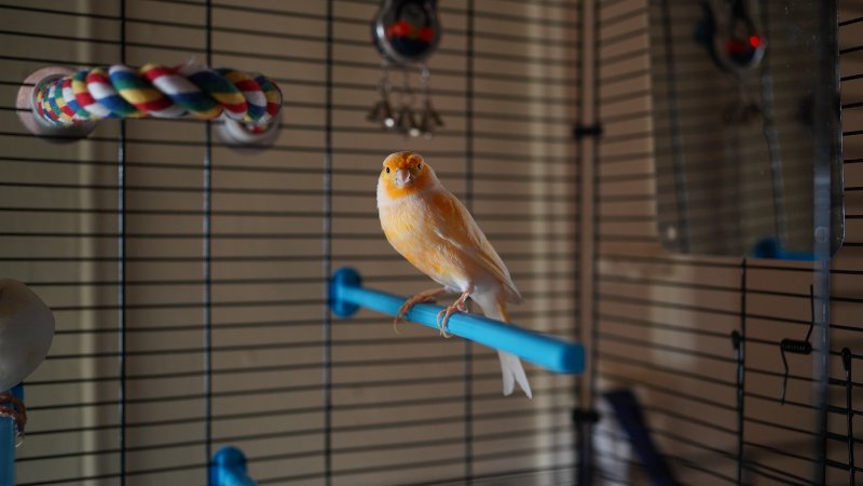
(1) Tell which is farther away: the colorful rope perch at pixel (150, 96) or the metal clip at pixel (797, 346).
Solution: metal clip
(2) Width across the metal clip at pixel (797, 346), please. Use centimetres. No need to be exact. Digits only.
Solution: 2
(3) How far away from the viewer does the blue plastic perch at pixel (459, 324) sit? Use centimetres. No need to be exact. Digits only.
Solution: 44
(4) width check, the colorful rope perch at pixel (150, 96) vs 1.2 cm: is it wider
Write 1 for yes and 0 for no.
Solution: 1
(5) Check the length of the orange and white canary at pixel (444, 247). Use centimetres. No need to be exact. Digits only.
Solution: 14
